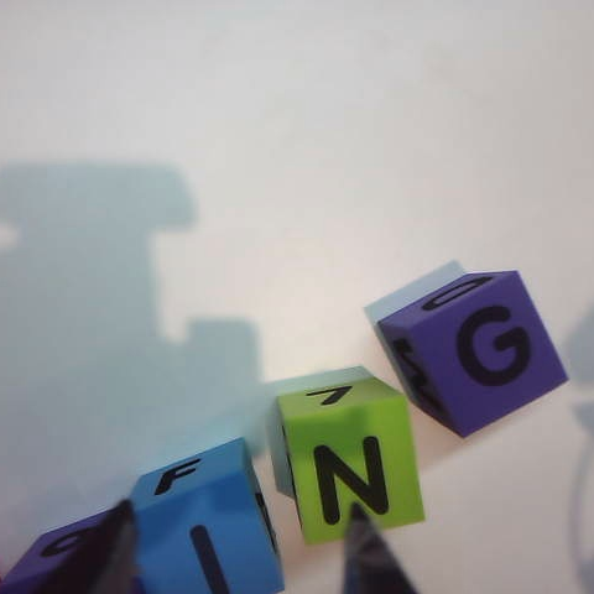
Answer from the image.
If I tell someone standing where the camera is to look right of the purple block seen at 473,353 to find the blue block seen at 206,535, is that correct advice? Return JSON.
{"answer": "no"}

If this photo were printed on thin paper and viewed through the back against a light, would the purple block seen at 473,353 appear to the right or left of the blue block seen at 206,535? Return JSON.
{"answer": "left"}

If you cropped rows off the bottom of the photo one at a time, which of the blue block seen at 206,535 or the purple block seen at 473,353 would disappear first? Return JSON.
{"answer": "the blue block"}

